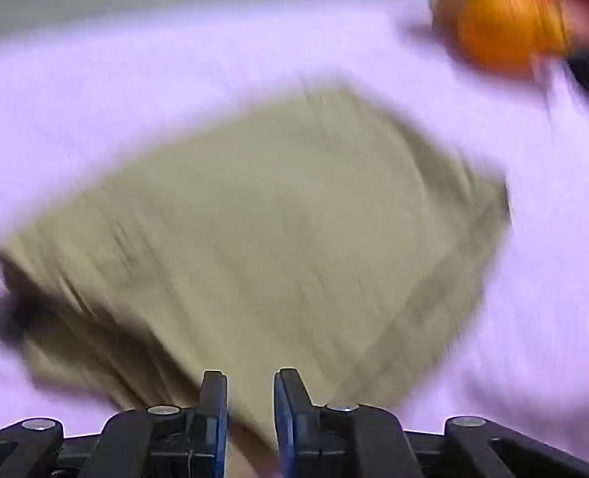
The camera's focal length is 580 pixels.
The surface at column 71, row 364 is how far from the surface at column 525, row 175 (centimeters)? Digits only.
33.0
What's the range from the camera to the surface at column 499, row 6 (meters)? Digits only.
0.530
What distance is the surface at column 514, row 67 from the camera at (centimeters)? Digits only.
53.6
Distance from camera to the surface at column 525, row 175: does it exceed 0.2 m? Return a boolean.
True
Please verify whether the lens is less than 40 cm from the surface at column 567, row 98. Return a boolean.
False
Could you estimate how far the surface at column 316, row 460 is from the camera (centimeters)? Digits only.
9.4
